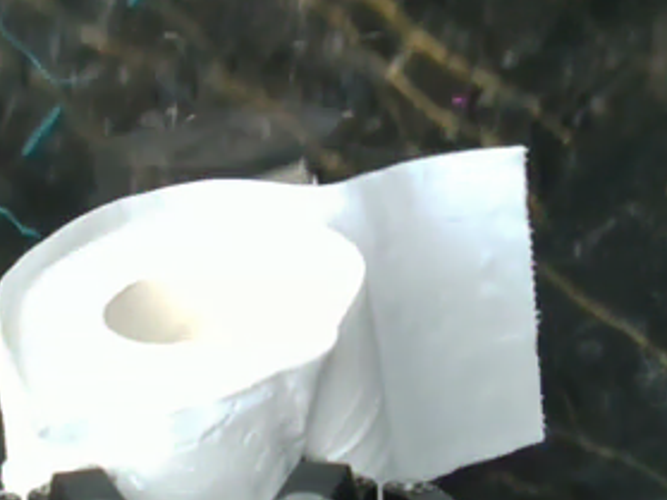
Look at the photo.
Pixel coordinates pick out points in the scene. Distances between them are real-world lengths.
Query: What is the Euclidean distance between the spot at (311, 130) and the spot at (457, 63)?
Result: 49 millimetres
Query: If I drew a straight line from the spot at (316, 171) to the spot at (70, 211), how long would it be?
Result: 82 millimetres
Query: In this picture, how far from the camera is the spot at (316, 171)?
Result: 346 millimetres
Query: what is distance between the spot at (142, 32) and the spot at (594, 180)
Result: 150 millimetres
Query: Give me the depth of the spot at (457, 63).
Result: 334 millimetres
